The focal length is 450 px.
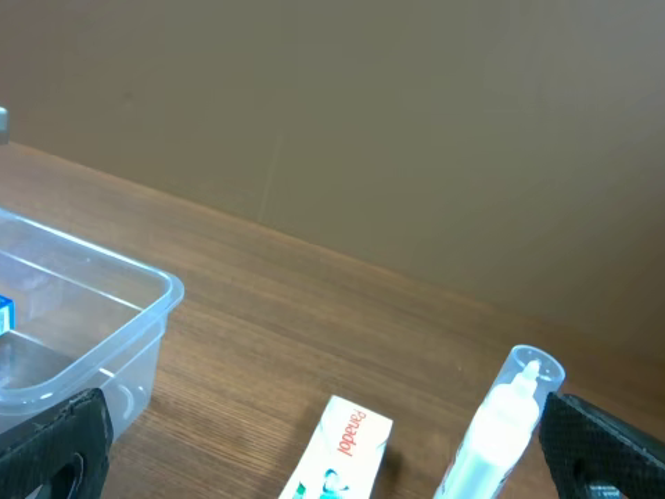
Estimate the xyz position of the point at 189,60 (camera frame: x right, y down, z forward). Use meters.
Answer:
(-0.188, -0.249, 0.590)

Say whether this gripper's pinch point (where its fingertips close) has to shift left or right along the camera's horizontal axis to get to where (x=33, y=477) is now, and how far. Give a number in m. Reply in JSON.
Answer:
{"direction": "left", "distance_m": 0.048}

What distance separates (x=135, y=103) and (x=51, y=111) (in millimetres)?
146

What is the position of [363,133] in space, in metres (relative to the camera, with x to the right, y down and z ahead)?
(0.040, -0.148, 0.574)

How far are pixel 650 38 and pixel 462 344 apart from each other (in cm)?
38.2

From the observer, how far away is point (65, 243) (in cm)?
31.7

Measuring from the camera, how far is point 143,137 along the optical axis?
65.1cm

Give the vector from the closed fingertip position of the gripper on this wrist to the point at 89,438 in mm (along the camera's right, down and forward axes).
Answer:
(-47, 2, -9)

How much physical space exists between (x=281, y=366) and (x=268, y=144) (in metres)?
0.324

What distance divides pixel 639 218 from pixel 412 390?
1.183 feet

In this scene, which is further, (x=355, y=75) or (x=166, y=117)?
(x=166, y=117)

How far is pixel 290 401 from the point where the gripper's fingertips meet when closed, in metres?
0.288

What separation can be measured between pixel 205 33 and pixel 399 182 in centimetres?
31.2

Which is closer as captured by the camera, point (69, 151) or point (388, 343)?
point (388, 343)

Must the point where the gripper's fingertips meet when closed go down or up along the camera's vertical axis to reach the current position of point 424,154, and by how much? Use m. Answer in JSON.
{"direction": "up", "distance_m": 0.154}

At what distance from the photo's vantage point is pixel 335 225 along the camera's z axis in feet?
2.073

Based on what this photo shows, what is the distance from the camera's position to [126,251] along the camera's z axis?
505 millimetres

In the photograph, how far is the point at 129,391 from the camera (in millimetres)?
280

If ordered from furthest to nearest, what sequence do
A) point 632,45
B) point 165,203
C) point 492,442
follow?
point 165,203, point 632,45, point 492,442

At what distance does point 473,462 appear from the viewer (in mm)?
244

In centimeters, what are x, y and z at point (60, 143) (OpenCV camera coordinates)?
(-41.7, -16.3, 68.9)

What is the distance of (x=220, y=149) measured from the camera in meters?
0.629

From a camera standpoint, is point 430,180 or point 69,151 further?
point 69,151

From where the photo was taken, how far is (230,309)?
1.506 ft

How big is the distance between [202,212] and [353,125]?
0.826 feet

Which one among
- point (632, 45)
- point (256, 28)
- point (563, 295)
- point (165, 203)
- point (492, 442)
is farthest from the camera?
point (165, 203)

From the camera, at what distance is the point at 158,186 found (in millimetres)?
676
